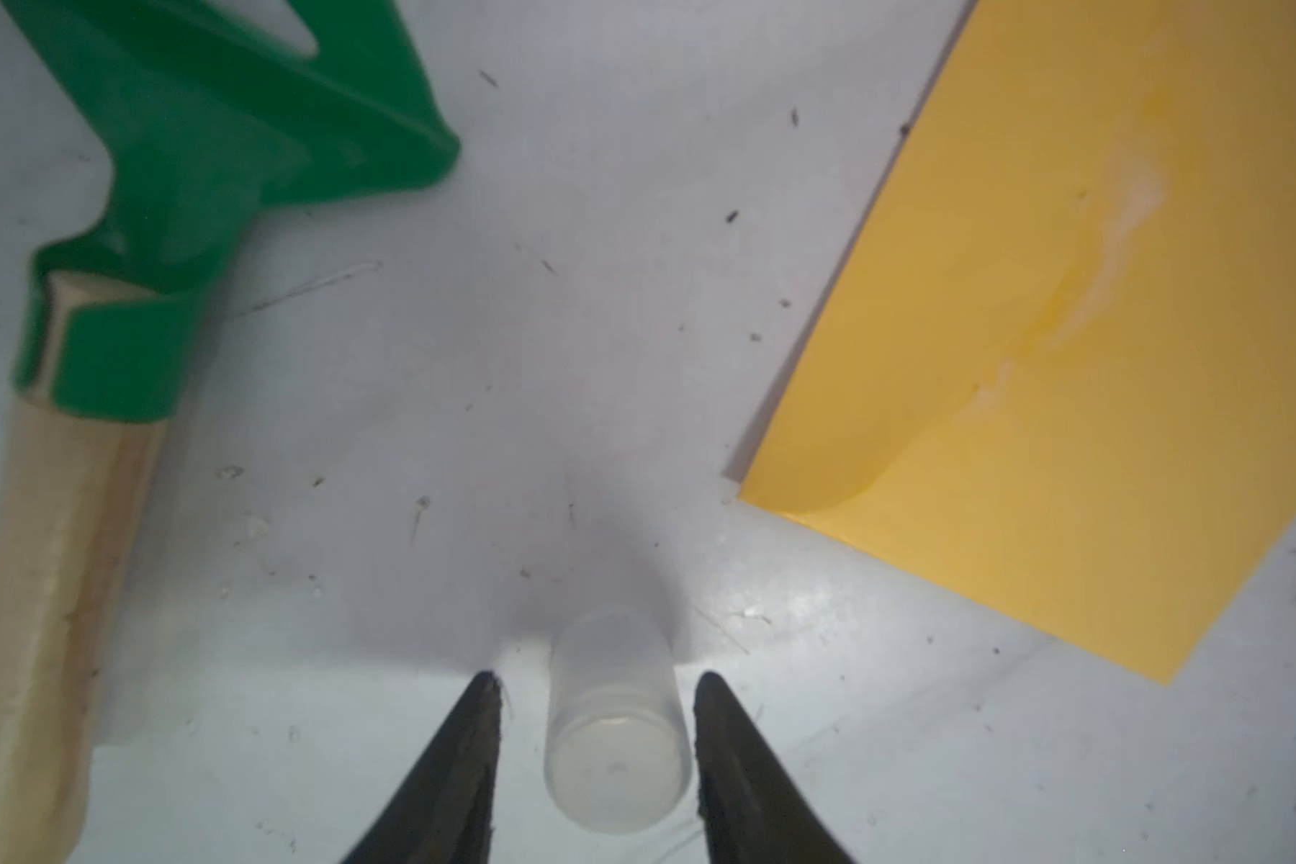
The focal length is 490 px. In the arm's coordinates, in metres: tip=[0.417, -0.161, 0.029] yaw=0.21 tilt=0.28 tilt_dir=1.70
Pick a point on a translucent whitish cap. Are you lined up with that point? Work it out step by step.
Translucent whitish cap: at (615, 736)
Spot straight below the gripper: (602, 699)
Error right in the picture ≈ 0.001 m
Error up in the picture ≈ 0.005 m (measured parallel to the ground, though from here the point appears below the landing spot)
Picture right, in the arm's axes = (cos(yaw), sin(yaw)) = (cos(0.21), sin(0.21)) = (0.978, 0.208)
Picture up, in the arm's axes = (-sin(yaw), cos(yaw)) = (-0.208, 0.978)
Move = error right × picture right + error up × picture up = 0.001 × (0.978, 0.208) + 0.005 × (-0.208, 0.978) = (0.000, 0.005) m
Target = tip + move = (0.417, -0.161) + (0.000, 0.005) = (0.417, -0.156) m
Distance to move = √(0.000² + 0.005²) = 0.005 m
Lined up (within 0.02 m)? 0.005 < 0.02, so yes
